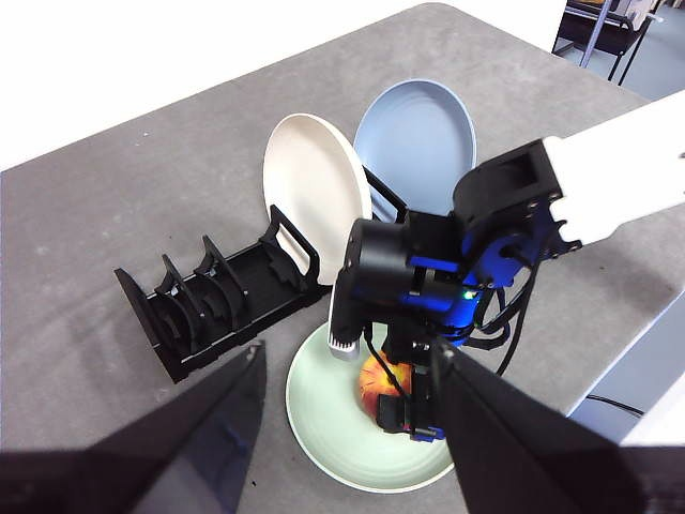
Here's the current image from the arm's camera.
### How far does the surface at [461, 157] sit from the surface at [8, 369]?
approx 0.575 m

### Estimate the camera's range to the surface at [8, 369].
Estimated at 0.545 m.

### Is the surface at [583, 456] at a shallower depth than the surface at [300, 20]?
yep

### Which sits further from the lens, the surface at [461, 157] or the surface at [470, 454]?
The surface at [461, 157], by depth.

### Tell me the distance between the camera and the surface at [583, 193].
It's roughly 0.295 m from the lens.

### Depth reading at the surface at [352, 44]?
0.997 m, roughly.

### If I drew a straight line from the surface at [470, 454] to the surface at [583, 456], how long would it be?
~0.043 m

